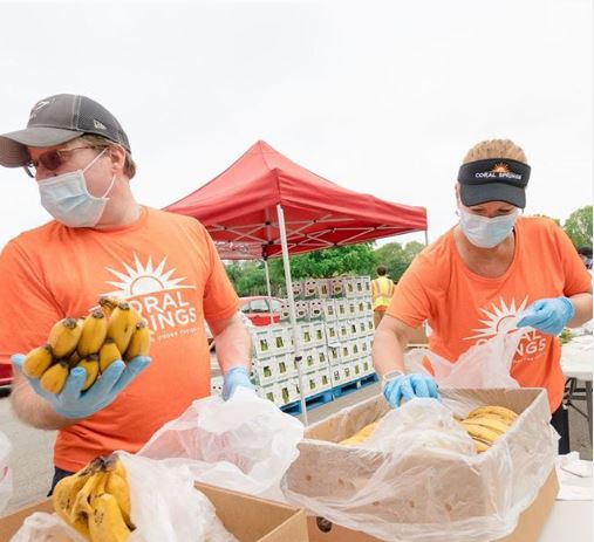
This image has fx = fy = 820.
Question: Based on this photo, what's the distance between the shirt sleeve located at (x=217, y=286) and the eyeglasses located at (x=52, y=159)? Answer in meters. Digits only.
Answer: 0.44

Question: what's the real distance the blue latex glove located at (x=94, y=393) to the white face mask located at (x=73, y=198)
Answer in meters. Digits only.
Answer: 0.48

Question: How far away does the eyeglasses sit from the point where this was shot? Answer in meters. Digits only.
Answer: 1.62

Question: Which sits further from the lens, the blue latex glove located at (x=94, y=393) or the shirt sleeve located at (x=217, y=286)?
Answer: shirt sleeve

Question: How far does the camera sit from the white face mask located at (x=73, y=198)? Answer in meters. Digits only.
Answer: 1.61

